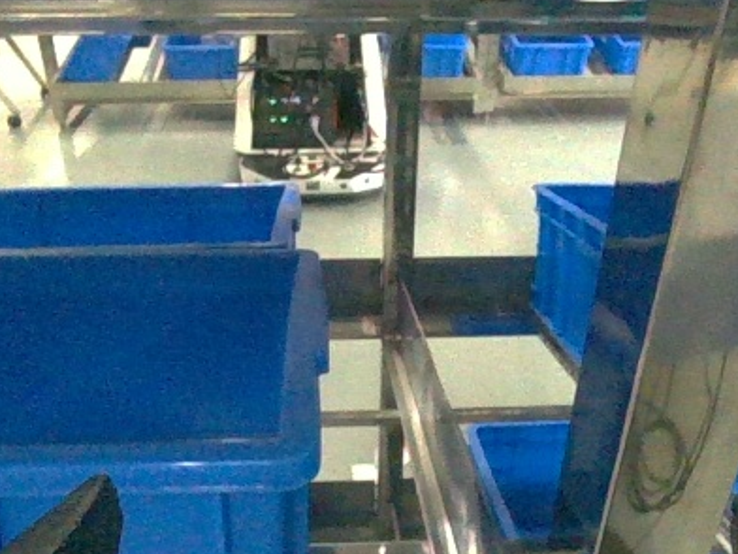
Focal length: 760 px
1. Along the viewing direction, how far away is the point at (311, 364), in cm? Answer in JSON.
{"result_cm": 41.5}
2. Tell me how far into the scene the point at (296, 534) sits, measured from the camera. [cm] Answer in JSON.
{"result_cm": 34.5}
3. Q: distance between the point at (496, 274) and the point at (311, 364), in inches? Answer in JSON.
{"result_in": 26.5}
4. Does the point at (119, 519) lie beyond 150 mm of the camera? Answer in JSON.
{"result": false}
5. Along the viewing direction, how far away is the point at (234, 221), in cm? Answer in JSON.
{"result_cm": 95.6}
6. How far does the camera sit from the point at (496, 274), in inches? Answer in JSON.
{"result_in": 41.5}
